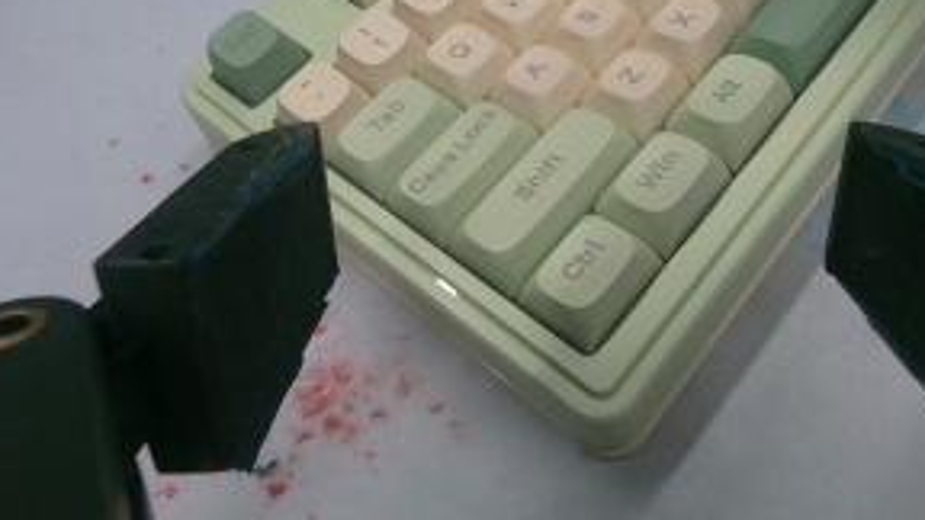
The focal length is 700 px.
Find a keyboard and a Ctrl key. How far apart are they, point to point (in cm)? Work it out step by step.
Keyboard: at (621, 130), depth ~ 14.1 cm
Ctrl key: at (589, 264), depth ~ 12.6 cm
Offset in the image plane ~ 2.7 cm
Depth offset = 14.1 - 12.6 = 1.5 cm
Distance = sqrt(offset in the image plane**2 + depth offset**2) = sqrt(2.7**2 + 1.5**2) = 3.1 cm
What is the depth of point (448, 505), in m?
0.137
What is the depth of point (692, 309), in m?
0.127
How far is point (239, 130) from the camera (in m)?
0.166
